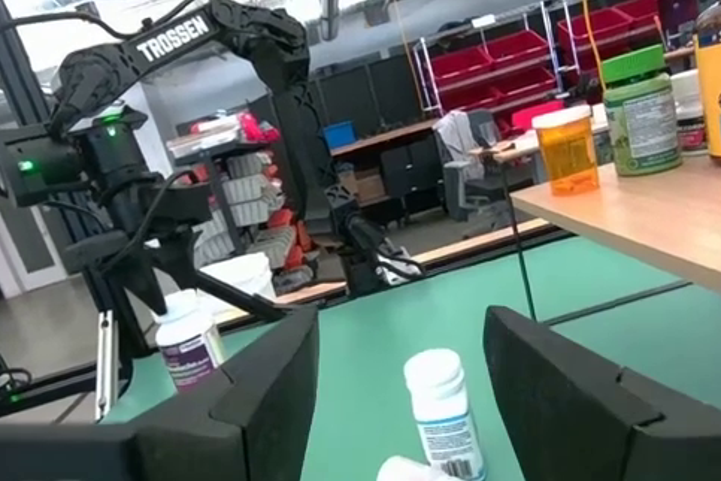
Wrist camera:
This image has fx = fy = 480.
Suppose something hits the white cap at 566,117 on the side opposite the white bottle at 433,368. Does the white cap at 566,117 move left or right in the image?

left

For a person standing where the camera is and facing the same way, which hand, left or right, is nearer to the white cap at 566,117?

right

